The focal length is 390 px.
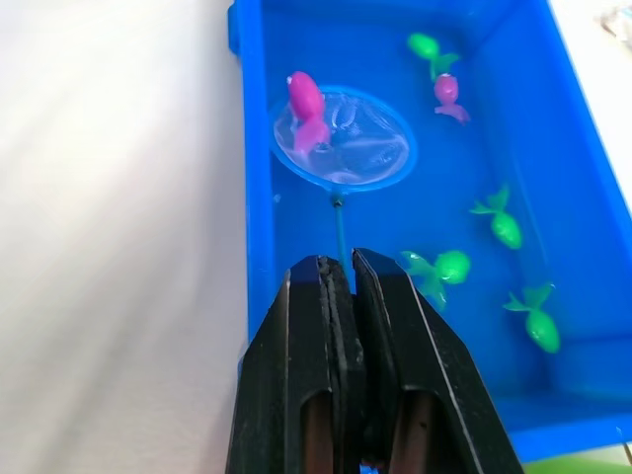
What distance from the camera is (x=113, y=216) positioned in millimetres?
193

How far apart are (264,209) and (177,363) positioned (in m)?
0.081

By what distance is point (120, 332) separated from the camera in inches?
6.77

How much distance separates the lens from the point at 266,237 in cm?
15.0

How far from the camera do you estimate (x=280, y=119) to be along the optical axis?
0.199m

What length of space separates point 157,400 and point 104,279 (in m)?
0.061

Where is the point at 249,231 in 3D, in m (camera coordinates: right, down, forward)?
(-0.026, -0.001, 0.149)

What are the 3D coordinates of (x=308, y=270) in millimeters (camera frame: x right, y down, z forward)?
(-1, 7, 80)

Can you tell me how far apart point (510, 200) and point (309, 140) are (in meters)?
0.134

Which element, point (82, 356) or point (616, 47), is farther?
point (616, 47)

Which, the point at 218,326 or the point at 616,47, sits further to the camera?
the point at 616,47

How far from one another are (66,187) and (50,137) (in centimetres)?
3.2

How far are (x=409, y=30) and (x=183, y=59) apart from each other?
0.522 ft

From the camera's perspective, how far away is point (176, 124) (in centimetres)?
22.1

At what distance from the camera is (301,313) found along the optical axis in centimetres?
6.6

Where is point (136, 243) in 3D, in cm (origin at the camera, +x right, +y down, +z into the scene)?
(-8.8, 0.4, 19.0)

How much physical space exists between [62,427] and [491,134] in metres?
0.280

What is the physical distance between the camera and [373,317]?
6.8 cm

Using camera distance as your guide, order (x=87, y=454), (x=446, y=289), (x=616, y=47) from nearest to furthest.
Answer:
(x=87, y=454) → (x=446, y=289) → (x=616, y=47)

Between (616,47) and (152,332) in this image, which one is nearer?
(152,332)

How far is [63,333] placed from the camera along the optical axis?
6.60 inches

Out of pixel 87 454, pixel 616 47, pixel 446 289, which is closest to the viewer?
pixel 87 454

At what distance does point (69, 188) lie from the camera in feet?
0.640
